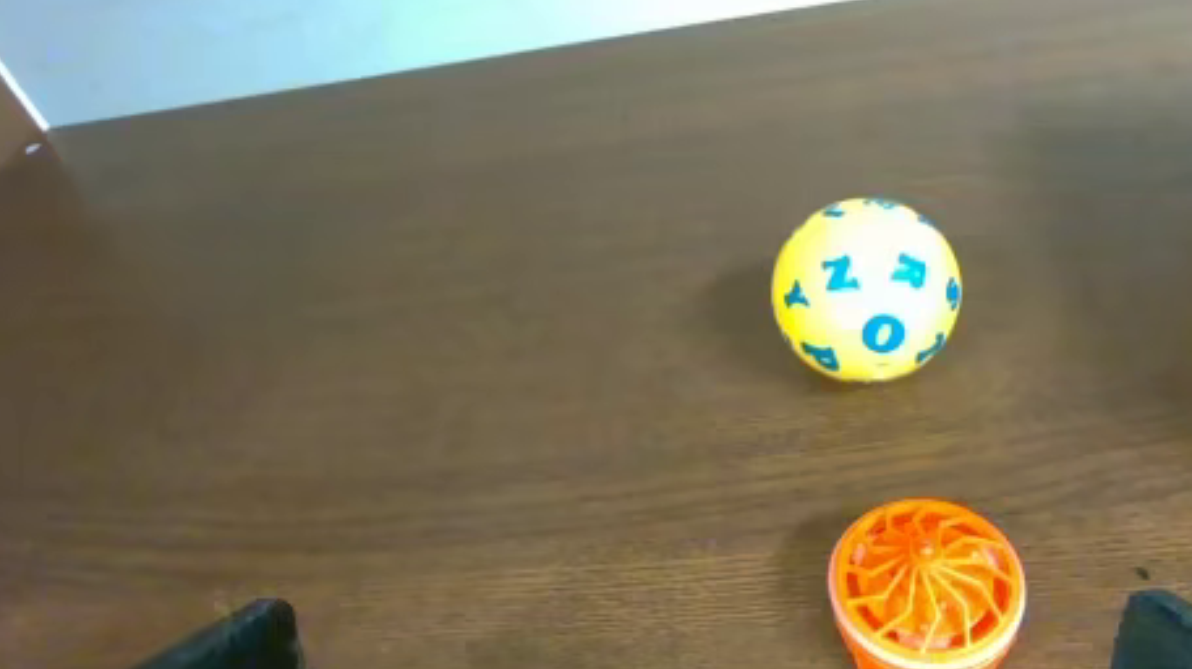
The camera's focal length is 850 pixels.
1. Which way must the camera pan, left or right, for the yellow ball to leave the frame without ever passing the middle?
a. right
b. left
b
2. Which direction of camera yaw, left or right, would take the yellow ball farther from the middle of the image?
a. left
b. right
a
